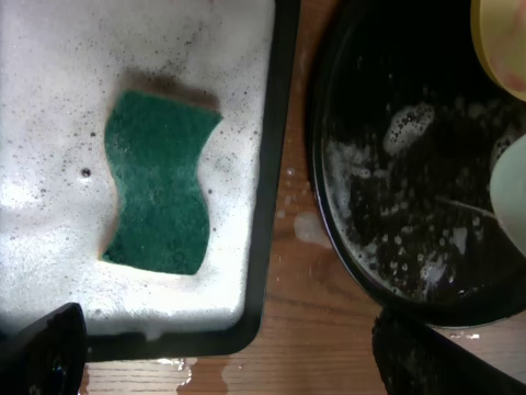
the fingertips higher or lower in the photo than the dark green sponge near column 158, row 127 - Lower
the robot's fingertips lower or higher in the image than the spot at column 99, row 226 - Lower
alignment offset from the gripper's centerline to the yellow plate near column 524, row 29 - Right: 250 millimeters, up: 70 millimeters
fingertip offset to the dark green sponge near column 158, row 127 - Left: 47 millimeters, up: 11 millimeters, forward: 160 millimeters
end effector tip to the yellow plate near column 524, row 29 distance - 369 millimeters
